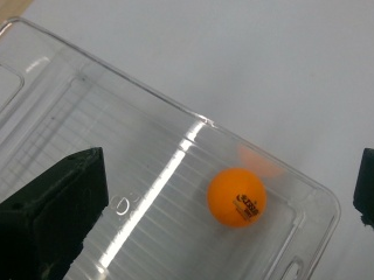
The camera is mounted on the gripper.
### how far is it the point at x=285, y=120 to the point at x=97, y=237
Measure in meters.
roughly 0.184 m

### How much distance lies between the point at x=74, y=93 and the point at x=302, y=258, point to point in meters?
Roughly 0.255 m in a straight line.

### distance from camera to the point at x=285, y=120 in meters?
Depth: 0.206 m.

